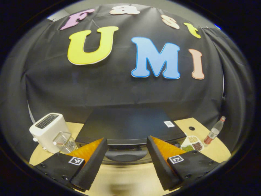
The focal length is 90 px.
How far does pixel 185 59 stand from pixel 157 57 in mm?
250

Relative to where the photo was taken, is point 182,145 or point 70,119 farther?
point 70,119

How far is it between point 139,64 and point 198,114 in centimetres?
78.5

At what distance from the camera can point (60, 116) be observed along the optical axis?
34.3 cm

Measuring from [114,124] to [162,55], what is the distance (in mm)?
531

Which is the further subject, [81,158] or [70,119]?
[70,119]

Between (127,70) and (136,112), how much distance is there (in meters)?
0.27

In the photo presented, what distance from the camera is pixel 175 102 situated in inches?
22.57

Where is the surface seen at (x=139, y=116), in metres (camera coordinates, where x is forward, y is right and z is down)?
(0.339, 0.037, 0.085)

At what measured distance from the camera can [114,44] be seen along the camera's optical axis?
16.55 inches

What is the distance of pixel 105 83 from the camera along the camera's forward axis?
19.04 inches

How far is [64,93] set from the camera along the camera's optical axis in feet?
1.49

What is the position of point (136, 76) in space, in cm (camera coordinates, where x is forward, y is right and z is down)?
(49.7, 3.4, -14.1)

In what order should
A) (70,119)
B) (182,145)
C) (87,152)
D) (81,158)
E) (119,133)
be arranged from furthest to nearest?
(70,119) → (182,145) → (119,133) → (87,152) → (81,158)

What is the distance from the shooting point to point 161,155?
75 mm

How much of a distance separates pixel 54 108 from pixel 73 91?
268 mm

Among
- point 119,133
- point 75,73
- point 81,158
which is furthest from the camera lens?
point 75,73

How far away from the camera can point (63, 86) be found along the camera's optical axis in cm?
43.8

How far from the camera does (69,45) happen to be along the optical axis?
1.161ft

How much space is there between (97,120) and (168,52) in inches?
24.16

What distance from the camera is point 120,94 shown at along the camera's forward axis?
515 mm

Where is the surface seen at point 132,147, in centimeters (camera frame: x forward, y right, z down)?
(19.4, 0.8, 14.9)

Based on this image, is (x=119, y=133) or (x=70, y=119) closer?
(x=119, y=133)
